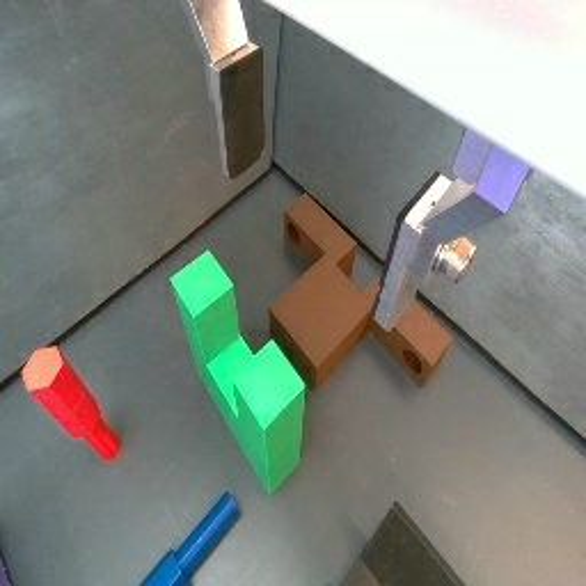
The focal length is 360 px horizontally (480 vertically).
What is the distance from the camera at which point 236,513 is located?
0.250m

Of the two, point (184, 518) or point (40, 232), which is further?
point (40, 232)

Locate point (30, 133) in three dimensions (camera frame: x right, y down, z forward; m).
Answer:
(-0.202, -0.096, 0.280)

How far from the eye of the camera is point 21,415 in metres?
0.294

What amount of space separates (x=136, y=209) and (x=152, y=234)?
0.023 metres

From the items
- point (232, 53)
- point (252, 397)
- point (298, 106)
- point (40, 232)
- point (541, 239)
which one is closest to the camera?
point (232, 53)

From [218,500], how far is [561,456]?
0.875 ft

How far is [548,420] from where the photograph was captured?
293 millimetres

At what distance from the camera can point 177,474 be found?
27.3 centimetres

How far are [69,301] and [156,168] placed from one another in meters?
0.125

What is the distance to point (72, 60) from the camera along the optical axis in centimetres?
28.8

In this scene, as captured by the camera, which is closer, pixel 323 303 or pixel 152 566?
pixel 152 566

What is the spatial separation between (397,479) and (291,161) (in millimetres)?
277

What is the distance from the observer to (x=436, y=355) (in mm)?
286

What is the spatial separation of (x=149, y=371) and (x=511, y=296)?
0.313 meters

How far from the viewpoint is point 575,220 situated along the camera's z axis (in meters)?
0.252

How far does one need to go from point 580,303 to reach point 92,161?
41.0cm

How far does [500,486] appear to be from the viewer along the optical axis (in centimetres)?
26.9

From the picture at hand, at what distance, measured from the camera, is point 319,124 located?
368mm

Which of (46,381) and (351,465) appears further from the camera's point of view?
(351,465)

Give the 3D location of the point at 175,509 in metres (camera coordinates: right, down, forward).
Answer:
(-0.082, 0.118, 0.262)

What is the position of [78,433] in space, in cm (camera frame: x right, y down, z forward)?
(-13.8, 6.9, 23.8)

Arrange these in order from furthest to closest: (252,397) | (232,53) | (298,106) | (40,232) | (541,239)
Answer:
(298,106)
(40,232)
(541,239)
(252,397)
(232,53)
